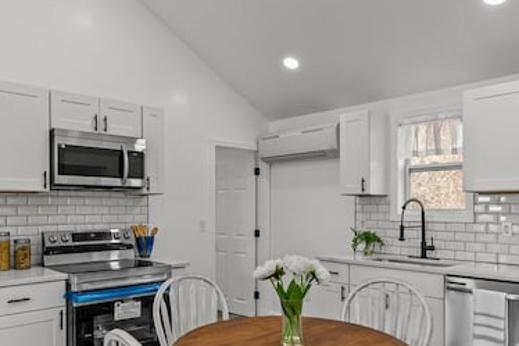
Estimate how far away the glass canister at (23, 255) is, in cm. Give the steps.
Edge pixels: (22, 237), (22, 269)
Real span ≈ 24.1 cm
Span in pixels = 269 − 237 = 32 px
Focal length ≈ 460 px
Depth = focal length × real span / span in pixels = 460 × 24.1 / 32 = 346.4 cm
